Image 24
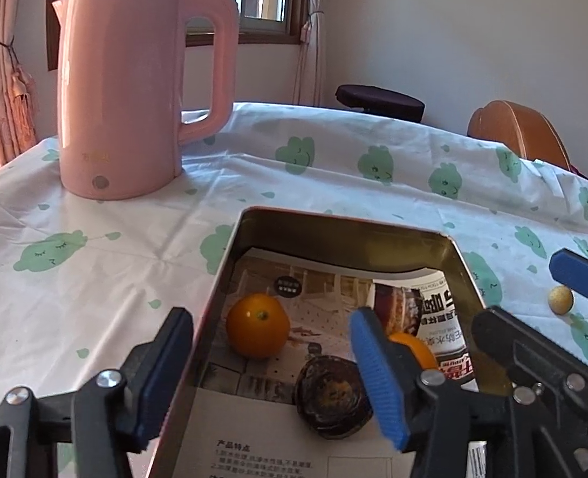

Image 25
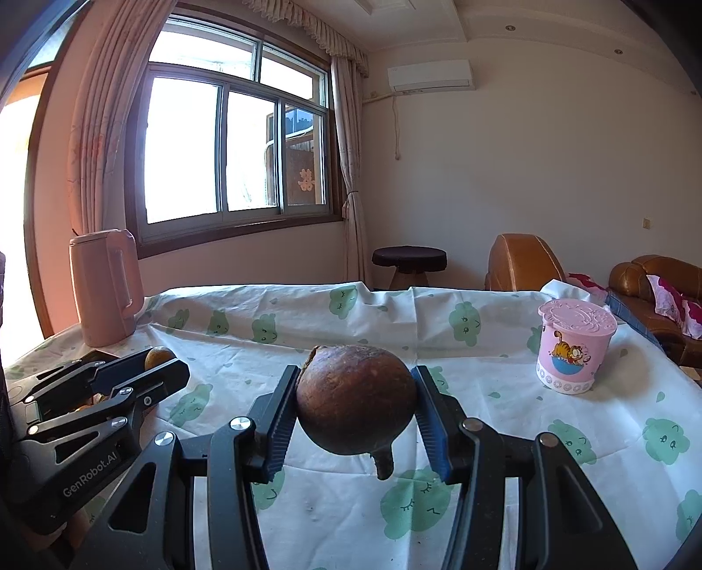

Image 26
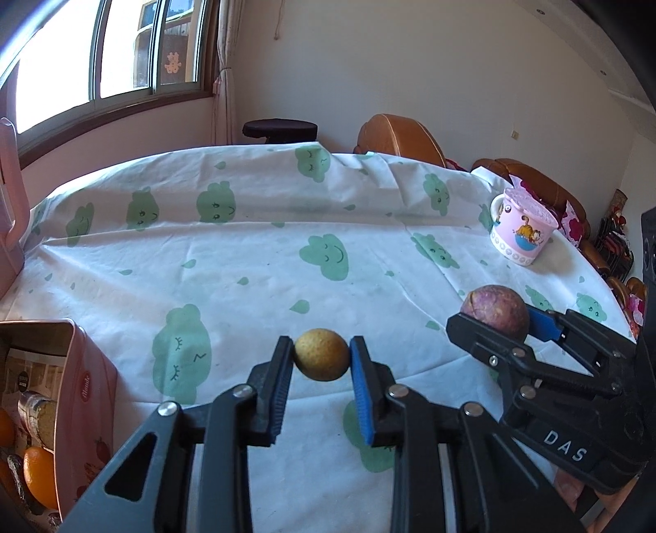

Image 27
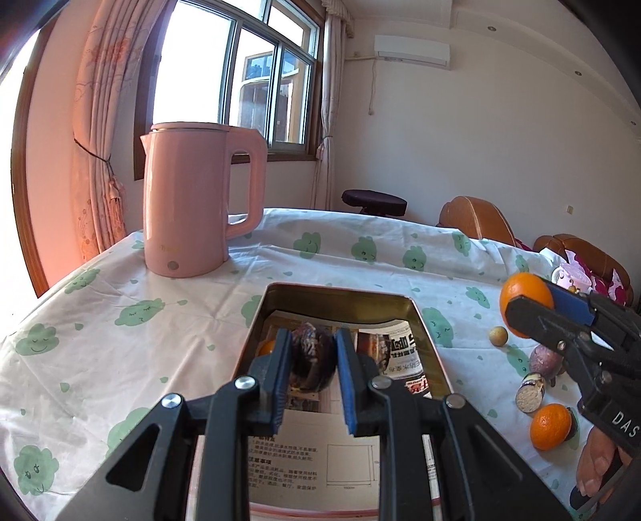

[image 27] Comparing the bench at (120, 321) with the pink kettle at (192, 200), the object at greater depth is the pink kettle.
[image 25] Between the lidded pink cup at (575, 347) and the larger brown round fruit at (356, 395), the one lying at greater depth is the lidded pink cup.
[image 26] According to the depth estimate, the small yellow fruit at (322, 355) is 10.6 cm from the camera.
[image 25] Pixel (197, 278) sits 124.6 cm from the camera.
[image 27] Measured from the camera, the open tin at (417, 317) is 21.6 cm away.
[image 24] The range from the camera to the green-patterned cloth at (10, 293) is 16.8 cm.
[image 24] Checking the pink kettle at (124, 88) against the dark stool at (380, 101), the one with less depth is the pink kettle.
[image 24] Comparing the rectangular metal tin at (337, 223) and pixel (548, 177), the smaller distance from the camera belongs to the rectangular metal tin at (337, 223).
